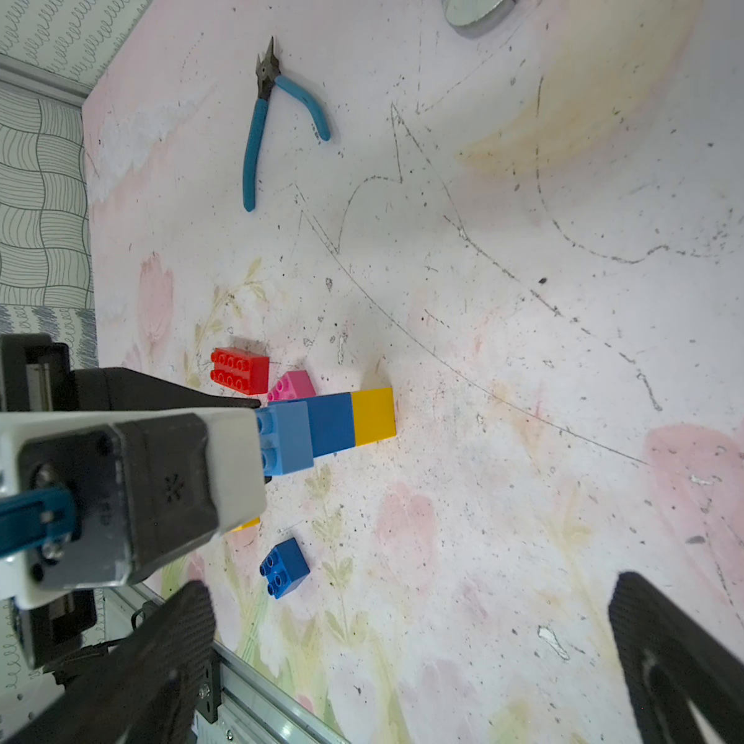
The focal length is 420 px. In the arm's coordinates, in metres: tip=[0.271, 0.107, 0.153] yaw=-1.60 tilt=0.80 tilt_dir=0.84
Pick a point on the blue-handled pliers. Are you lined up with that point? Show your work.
Blue-handled pliers: pixel (256, 131)
Going straight down, the gripper lands at: (586, 477)
Error right in the picture: about -0.268 m
Error up in the picture: about 0.244 m
Picture right, in the arm's axes = (cos(yaw), sin(yaw)) = (cos(-1.60), sin(-1.60)) = (-0.029, -1.000)
Picture up, in the arm's axes = (-sin(yaw), cos(yaw)) = (1.000, -0.029)
Move = error right * picture right + error up * picture up = -0.268 * (-0.029, -1.000) + 0.244 * (1.000, -0.029) = (0.252, 0.261) m
Goal = tip + move = (0.271, 0.107) + (0.252, 0.261) = (0.523, 0.368) m
Distance to move = sqrt(0.252^2 + 0.261^2) = 0.363 m
Lined up (within 0.02 m)? 0.363 >= 0.02, so no
